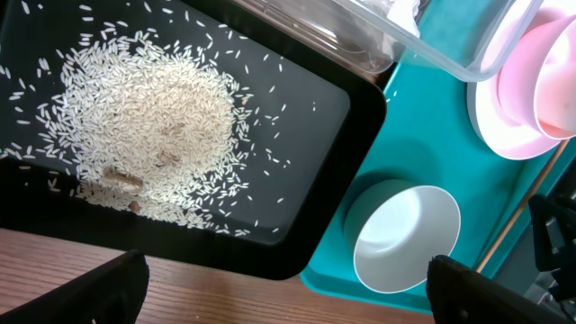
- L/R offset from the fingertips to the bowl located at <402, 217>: Right by 13 centimeters
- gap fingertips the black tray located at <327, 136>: 19 centimeters
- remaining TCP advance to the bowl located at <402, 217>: 20 centimeters
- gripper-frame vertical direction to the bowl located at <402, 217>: Down
